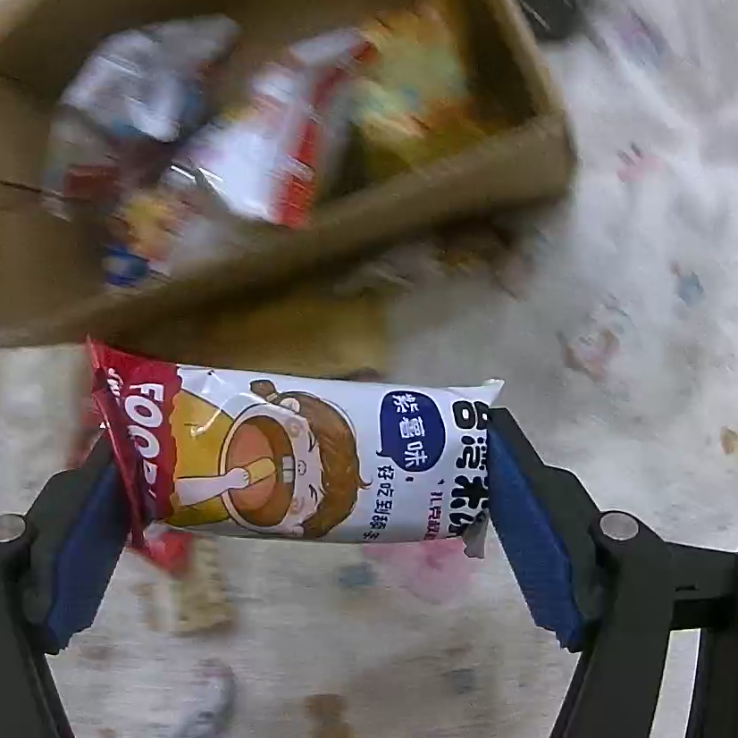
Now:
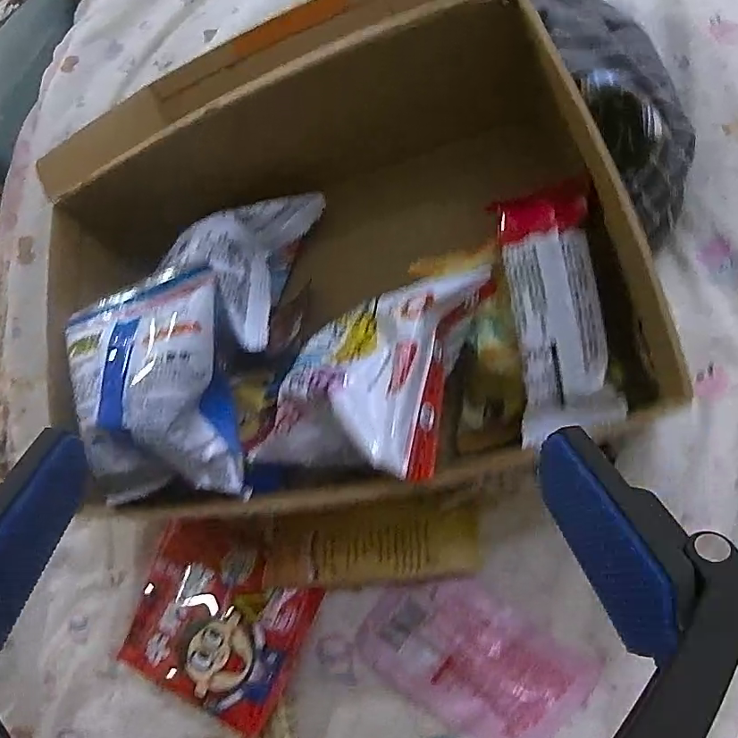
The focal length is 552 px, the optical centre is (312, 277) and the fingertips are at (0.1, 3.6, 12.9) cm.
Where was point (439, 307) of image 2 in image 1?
[311, 72]
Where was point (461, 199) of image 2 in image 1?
out of view
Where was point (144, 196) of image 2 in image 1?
[54, 37]
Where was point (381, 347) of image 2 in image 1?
[256, 115]
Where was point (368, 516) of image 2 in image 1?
[269, 318]
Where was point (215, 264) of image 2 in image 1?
[118, 70]
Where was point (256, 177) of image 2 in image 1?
[162, 6]
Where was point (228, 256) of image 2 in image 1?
[132, 64]
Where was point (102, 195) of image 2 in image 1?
[12, 42]
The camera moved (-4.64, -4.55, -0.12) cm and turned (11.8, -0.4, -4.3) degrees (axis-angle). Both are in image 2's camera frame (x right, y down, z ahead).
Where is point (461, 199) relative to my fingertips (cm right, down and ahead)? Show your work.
Same point in image 1: out of view, so can't triangulate
Estimated depth ≈ 29.3 cm
Right of the camera ≈ 8.2 cm
Down from the camera ≈ -4.3 cm
From the fingertips = (right, down, depth) − fingertips = (8.2, -4.3, 29.3) − (0.1, 3.6, 12.9) = (8.1, -7.9, 16.4) cm
Between the fingers? no
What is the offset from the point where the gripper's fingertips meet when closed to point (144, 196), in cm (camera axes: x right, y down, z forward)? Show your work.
Same point in image 1: (54, 37)
Lens distortion: too large to triangulate
Estimated depth ≈ 30.8 cm
Right of the camera ≈ -9.8 cm
Down from the camera ≈ -4.7 cm
From the fingertips = (right, down, depth) − fingertips = (-9.8, -4.7, 30.8) − (0.1, 3.6, 12.9) = (-9.9, -8.3, 17.9) cm
Between the fingers? no
